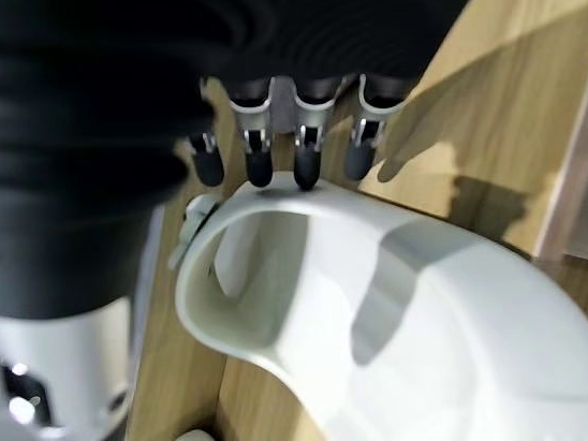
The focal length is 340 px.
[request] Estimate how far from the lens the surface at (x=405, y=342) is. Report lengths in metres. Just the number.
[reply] 0.128
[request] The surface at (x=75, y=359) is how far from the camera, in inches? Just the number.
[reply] 2.5
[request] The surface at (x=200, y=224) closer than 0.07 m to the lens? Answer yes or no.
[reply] no
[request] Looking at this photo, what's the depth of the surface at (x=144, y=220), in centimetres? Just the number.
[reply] 6.1
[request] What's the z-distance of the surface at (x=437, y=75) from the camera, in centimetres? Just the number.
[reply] 14.7
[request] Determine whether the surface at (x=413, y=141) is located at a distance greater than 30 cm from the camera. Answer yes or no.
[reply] no
